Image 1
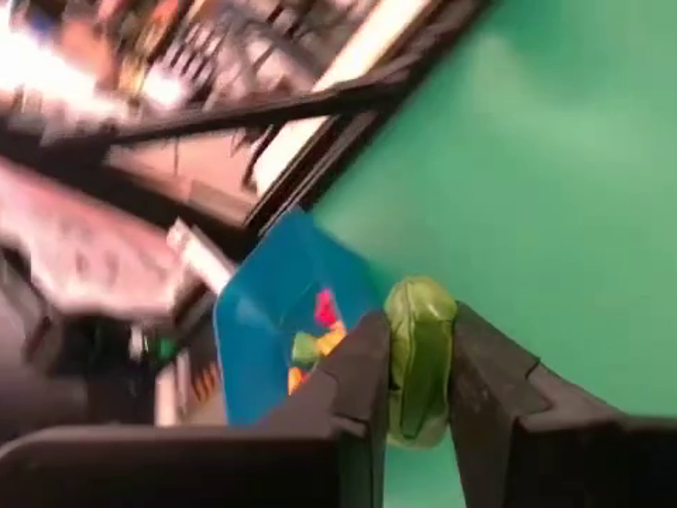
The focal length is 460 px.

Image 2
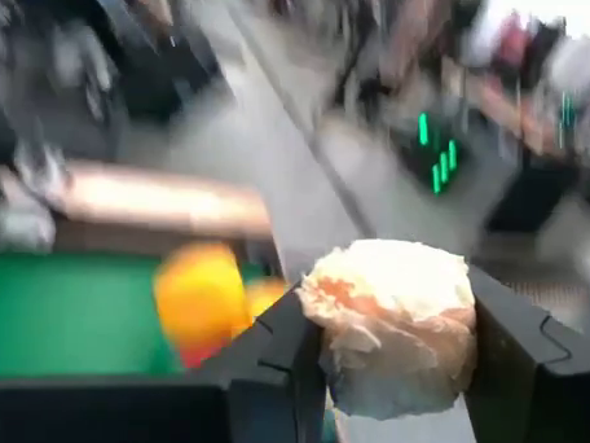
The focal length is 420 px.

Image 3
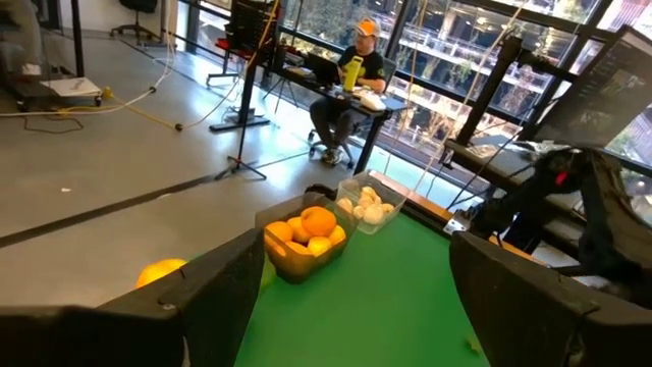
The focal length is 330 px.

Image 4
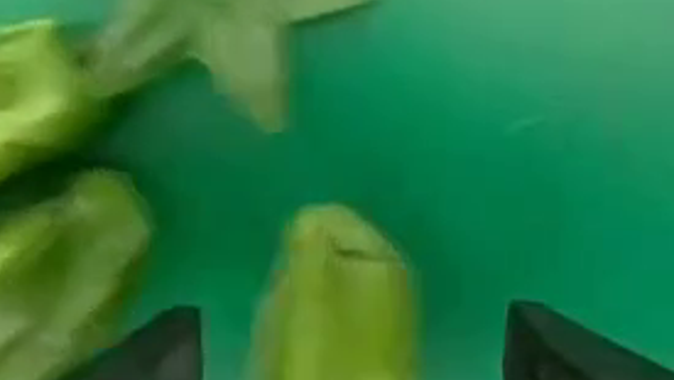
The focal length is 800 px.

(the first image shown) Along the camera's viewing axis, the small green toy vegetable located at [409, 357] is nine centimetres out.
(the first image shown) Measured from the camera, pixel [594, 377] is twenty-three centimetres away.
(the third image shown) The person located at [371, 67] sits two hundred sixty-four centimetres from the camera.
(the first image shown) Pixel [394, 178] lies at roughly forty-three centimetres from the camera.
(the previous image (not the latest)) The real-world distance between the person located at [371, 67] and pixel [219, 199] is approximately one hundred fifty-five centimetres.
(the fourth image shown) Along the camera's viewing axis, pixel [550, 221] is twelve centimetres out.
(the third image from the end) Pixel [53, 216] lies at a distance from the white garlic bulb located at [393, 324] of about fifty-eight centimetres.
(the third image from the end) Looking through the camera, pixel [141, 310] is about fifty-two centimetres away.
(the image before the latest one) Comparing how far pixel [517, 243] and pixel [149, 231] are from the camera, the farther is pixel [149, 231].
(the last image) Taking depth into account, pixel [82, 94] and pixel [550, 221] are seven centimetres apart.
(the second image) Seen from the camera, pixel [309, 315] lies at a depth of eight centimetres.
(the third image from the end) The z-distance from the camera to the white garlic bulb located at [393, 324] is eight centimetres.
